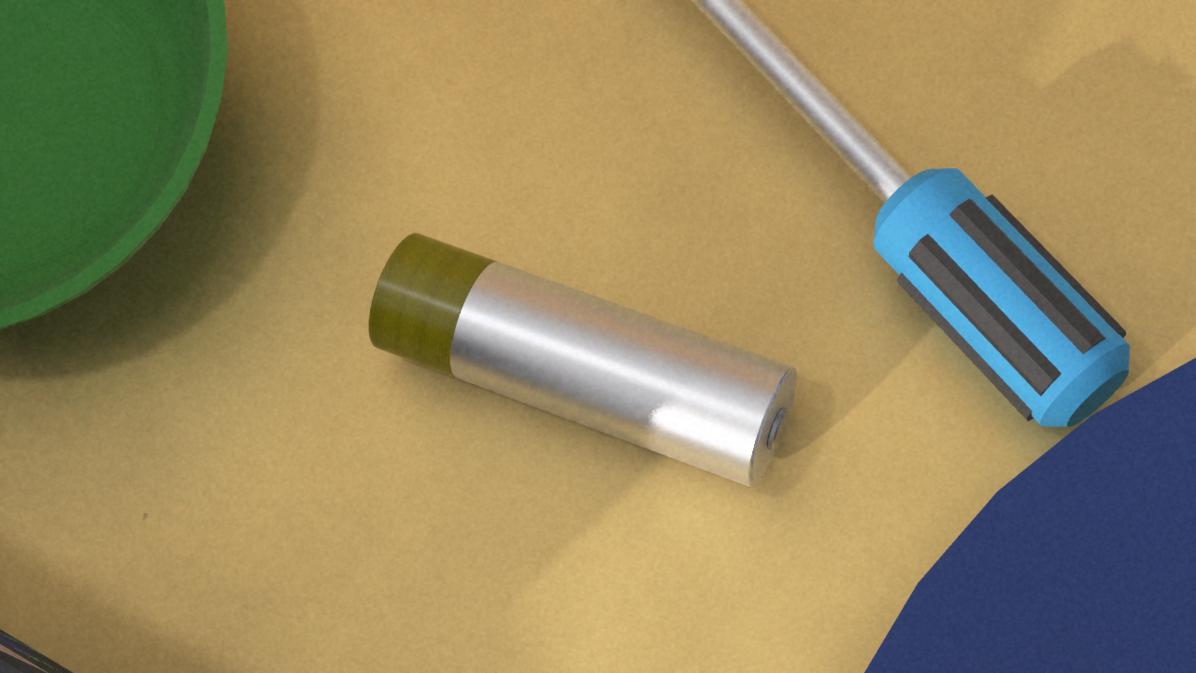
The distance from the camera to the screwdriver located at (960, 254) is 0.387 m.
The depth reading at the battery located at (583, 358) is 0.391 m.
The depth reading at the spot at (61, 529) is 0.418 m.
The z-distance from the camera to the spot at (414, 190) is 0.428 m.
